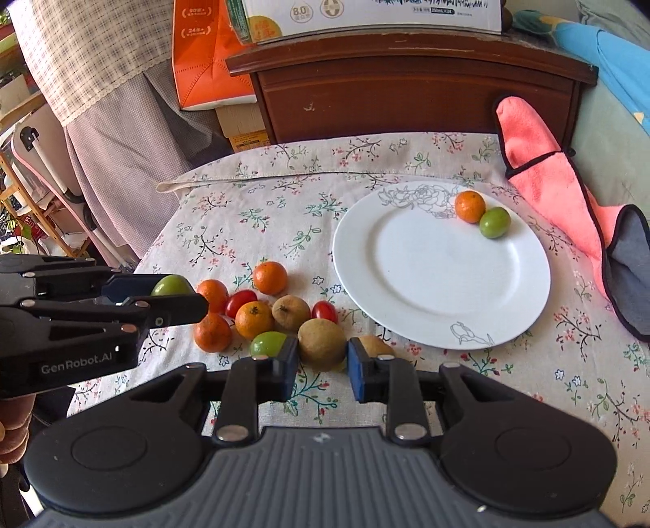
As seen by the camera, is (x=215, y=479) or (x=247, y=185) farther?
(x=247, y=185)

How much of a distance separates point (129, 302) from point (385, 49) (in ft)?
1.14

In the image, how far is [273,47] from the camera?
28.6 centimetres

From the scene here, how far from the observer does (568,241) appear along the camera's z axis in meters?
0.25

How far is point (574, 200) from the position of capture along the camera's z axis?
243mm

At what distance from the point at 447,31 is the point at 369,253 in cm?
29.7

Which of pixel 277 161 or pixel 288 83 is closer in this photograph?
pixel 288 83

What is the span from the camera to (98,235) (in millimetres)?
650

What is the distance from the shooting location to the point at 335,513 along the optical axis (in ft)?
0.12

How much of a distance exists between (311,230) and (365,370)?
22.6 cm

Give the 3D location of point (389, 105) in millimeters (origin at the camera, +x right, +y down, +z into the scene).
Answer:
(88, -217, 340)

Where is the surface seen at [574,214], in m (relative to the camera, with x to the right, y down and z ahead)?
(0.275, -0.065, 0.238)

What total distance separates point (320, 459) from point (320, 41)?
377 mm

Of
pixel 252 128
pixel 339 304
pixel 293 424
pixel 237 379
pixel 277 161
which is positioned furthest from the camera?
pixel 252 128

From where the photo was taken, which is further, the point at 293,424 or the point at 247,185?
the point at 247,185

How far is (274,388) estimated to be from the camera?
93 millimetres

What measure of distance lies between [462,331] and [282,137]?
0.36 metres

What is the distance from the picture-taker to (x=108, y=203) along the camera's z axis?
52.7cm

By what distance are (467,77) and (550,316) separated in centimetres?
28.9

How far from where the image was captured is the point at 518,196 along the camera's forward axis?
1.038ft

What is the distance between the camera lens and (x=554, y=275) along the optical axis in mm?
231

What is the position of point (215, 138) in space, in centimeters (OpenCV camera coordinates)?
(-22.0, -28.3, 56.1)

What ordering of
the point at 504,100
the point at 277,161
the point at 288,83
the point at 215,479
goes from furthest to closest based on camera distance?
the point at 277,161
the point at 288,83
the point at 504,100
the point at 215,479
